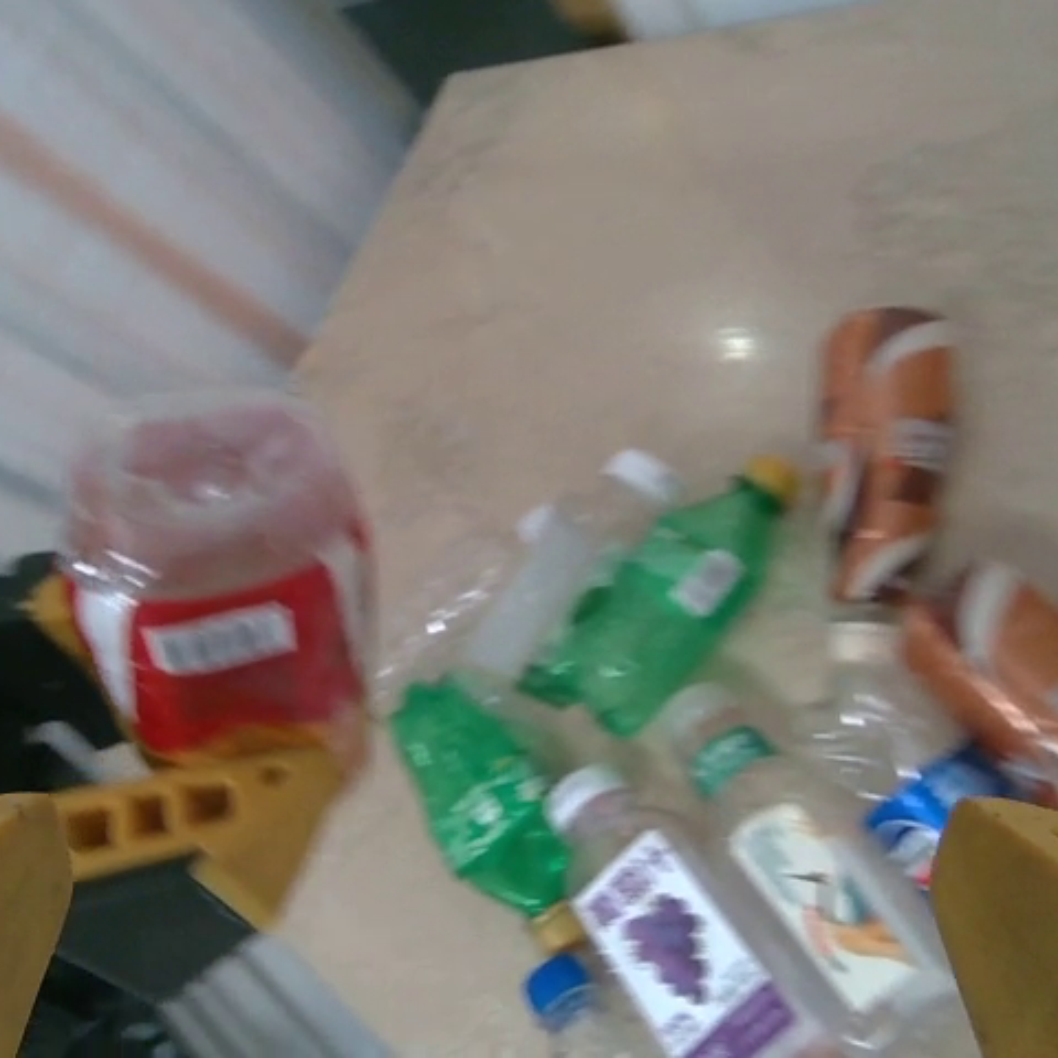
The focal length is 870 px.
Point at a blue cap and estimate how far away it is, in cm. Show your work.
Pixel: (558, 981)
Edge pixels: (532, 1008), (579, 962)
Apparent size = √((579 - 532)² + (1008 - 962)²) = 66 px
Real size ≈ 2.9 cm
Distance from the camera = focal length · real size / apparent size = 870 · 2.9 / 66 = 38.2 cm
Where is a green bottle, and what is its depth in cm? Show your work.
Pixel: (677, 596)
Edge pixels: (587, 704), (787, 464)
Apparent size = √((787 - 587)² + (704 - 464)²) = 312 px
Real size ≈ 15.7 cm
Distance from the camera = focal length · real size / apparent size = 870 · 15.7 / 312 = 43.8 cm
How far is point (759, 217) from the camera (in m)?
0.545
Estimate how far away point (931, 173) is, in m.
0.486
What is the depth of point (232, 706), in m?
0.175
